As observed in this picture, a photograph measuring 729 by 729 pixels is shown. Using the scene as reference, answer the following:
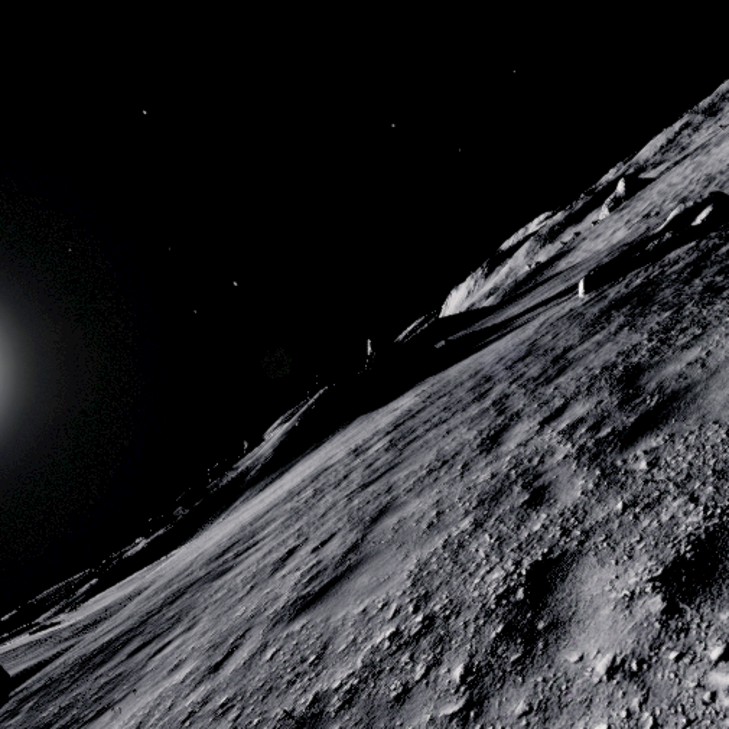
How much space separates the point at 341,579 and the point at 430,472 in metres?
2.57

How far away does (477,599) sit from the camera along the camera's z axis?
360 centimetres

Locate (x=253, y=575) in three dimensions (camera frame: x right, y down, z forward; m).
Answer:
(-2.02, 3.85, 8.48)

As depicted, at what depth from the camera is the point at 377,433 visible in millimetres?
15955

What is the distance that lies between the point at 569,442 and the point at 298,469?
17.4 metres

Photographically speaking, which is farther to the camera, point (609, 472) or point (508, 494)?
point (508, 494)

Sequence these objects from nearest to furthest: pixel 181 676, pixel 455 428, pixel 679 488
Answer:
pixel 679 488 → pixel 181 676 → pixel 455 428

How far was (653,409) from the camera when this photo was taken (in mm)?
4876

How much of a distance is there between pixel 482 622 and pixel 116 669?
7.80 m

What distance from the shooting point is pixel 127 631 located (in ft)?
32.8

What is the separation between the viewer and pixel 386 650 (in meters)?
3.70

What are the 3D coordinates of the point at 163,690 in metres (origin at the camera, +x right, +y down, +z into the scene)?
(-2.49, 4.07, 5.83)

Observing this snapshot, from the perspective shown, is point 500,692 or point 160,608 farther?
point 160,608

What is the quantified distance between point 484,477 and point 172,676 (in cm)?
484

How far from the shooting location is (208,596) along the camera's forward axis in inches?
361

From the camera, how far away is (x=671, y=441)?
4053 mm

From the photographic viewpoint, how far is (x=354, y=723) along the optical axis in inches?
123

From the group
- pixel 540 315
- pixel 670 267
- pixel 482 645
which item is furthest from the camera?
pixel 540 315

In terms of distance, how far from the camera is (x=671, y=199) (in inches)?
1964

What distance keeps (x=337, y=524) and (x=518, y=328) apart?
1520cm

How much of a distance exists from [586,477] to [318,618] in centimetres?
317

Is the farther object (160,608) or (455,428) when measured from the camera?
(160,608)

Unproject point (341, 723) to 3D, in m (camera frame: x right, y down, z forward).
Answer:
(-0.16, 2.49, 3.21)
